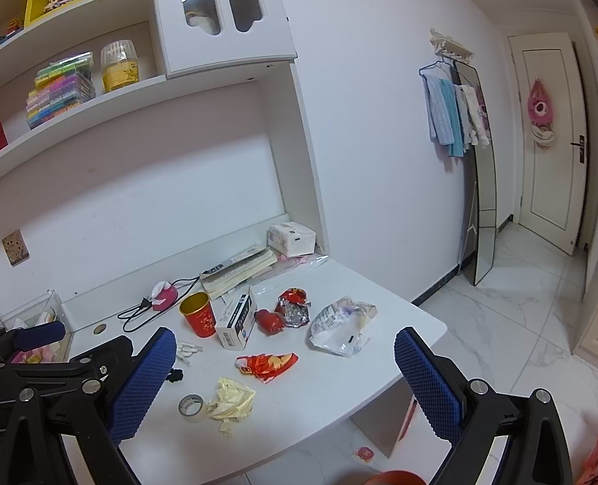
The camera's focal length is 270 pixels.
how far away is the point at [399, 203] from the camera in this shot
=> The point at [399, 203] sits about 113.8 centimetres away.
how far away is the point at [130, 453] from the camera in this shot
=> The point at [130, 453] sits about 25.3 centimetres away.
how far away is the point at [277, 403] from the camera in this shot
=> The point at [277, 403] sits about 34.8 centimetres away.
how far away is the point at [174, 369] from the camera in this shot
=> The point at [174, 369] sits about 41.8 centimetres away.
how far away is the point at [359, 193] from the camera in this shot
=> The point at [359, 193] sits about 100.1 centimetres away.
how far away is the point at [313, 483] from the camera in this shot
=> The point at [313, 483] sits about 66.9 centimetres away.
